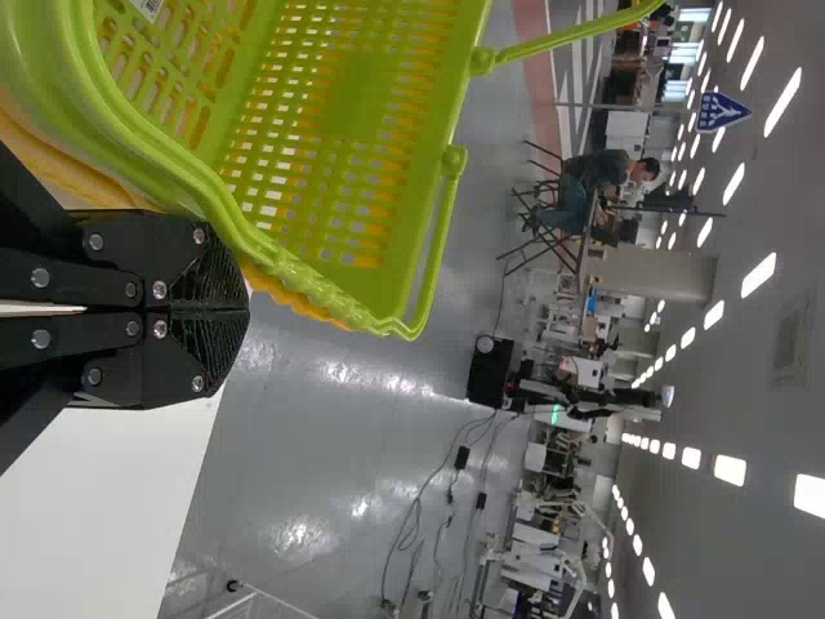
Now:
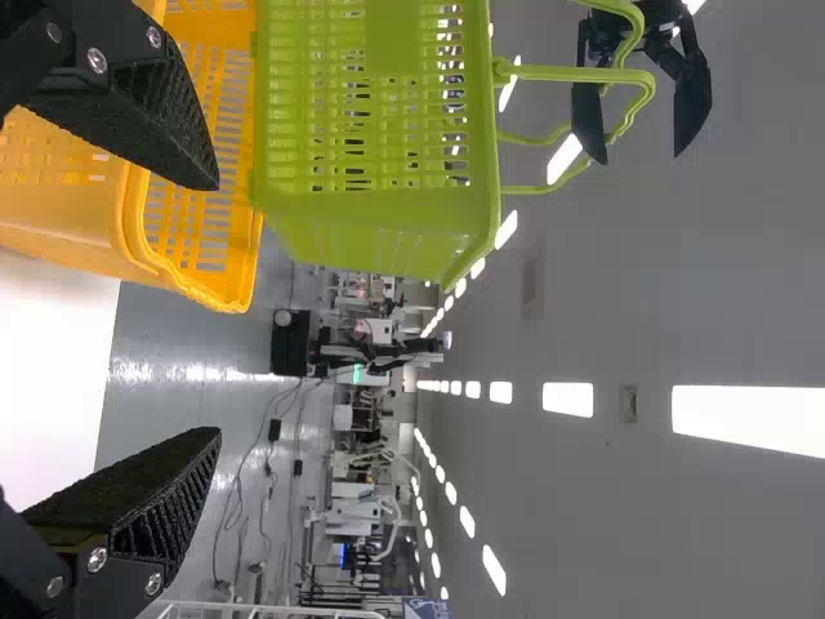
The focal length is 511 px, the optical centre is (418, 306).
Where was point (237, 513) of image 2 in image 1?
[413, 535]
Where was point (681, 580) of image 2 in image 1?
out of view
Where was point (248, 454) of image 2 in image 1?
[432, 477]
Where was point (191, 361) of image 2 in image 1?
[387, 375]
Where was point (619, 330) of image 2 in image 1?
out of view
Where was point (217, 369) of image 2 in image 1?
[412, 386]
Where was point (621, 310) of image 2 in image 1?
out of view
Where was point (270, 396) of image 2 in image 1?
[462, 422]
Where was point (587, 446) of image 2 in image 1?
out of view
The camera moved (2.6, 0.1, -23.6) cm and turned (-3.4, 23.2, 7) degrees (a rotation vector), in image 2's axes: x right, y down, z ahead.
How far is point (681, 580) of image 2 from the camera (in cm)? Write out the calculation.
Same point in image 1: out of view, so can't triangulate
Estimated depth ≈ 275.8 cm
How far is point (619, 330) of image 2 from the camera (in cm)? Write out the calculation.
Same point in image 1: out of view, so can't triangulate
Estimated depth ≈ 369.6 cm
